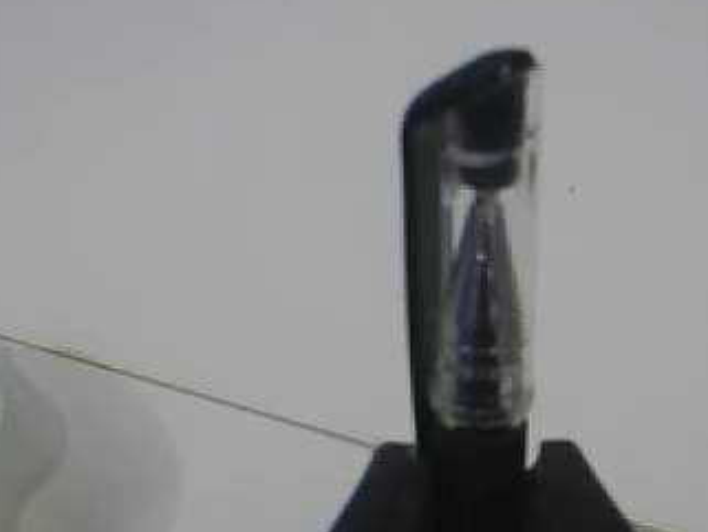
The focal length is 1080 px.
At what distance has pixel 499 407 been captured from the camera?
10.9cm

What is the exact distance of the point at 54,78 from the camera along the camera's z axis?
645 millimetres

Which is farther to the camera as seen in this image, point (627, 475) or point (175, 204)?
point (175, 204)

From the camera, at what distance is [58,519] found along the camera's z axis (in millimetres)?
375

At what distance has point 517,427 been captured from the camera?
0.11 meters

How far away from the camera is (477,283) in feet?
0.34

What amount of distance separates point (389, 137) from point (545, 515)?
1.468ft

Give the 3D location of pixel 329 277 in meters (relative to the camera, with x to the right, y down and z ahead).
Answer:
(-0.010, 0.005, 0.454)

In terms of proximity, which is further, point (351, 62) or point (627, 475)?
point (351, 62)

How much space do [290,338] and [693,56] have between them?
0.28m

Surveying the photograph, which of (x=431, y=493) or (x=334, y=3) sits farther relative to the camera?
(x=334, y=3)

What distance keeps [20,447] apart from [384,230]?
0.551 feet

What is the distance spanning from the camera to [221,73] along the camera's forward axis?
2.029 ft

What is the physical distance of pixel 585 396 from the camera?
0.38m

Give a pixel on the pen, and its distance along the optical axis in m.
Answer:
(477, 248), 0.103 m

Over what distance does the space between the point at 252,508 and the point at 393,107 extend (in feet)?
0.85

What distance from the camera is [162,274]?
47.5 cm

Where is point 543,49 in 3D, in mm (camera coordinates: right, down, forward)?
(104, -119, 585)
